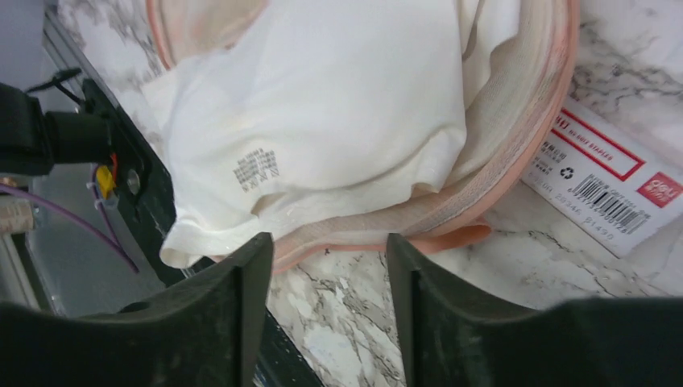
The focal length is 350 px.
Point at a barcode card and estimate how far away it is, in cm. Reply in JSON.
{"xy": [596, 173], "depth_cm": 13.9}
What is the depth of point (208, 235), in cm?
27.6
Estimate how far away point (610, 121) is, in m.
0.146
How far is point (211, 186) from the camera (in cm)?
24.5
